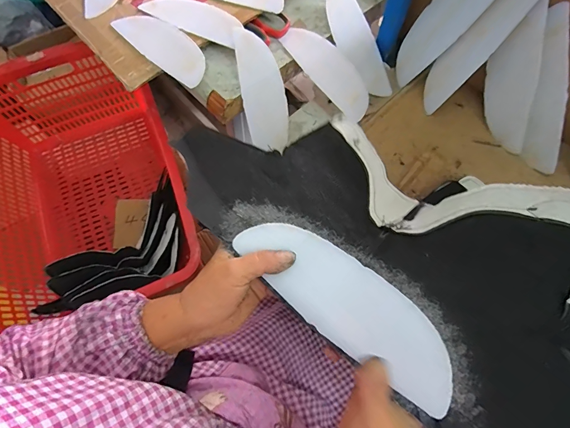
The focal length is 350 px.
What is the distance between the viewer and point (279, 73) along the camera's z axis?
1.767ft

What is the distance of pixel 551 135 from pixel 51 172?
3.400ft

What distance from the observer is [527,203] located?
309 millimetres

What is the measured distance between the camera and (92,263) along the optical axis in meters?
0.618

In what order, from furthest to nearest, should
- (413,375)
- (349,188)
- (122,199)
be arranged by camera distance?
(122,199), (349,188), (413,375)

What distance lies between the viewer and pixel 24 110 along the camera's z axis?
0.791m

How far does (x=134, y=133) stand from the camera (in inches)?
36.56

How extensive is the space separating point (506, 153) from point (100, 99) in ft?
2.899

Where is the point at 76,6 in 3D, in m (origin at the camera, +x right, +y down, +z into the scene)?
(-0.373, -0.371, 0.585)

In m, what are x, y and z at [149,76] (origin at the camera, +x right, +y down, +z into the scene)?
(-0.203, -0.206, 0.502)

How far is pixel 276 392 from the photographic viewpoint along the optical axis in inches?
18.45

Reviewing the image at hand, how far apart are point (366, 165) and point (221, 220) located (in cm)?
17.6

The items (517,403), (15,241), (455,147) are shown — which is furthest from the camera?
(15,241)

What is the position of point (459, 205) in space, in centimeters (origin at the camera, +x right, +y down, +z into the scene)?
(15.9, -0.9, 33.5)

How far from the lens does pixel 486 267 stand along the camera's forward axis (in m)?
0.292

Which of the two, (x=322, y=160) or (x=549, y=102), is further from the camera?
(x=549, y=102)

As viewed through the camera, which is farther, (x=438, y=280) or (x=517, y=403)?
(x=438, y=280)

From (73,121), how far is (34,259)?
1.218ft

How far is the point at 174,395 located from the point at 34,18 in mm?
1358

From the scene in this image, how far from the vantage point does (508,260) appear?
0.288 metres

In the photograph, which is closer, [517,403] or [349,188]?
[517,403]

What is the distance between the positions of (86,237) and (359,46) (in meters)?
0.737

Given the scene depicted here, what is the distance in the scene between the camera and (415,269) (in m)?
0.317
